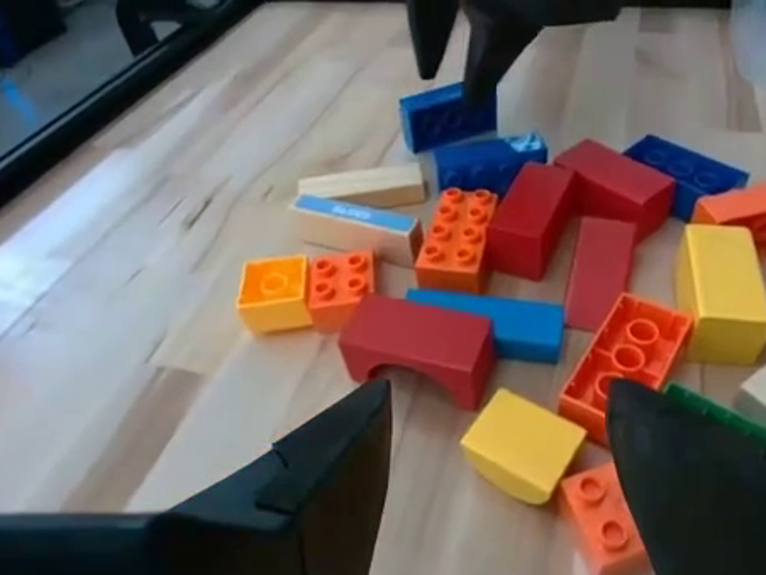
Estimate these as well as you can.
Moving the blue block at (527, 321) away from the photo's centre by pushing: which side is the pusher on, left or right?
Answer:
left
If every pixel's x were replaced by width minus x, which side would the blue block at (527, 321) land on, left or right?
Answer:
left
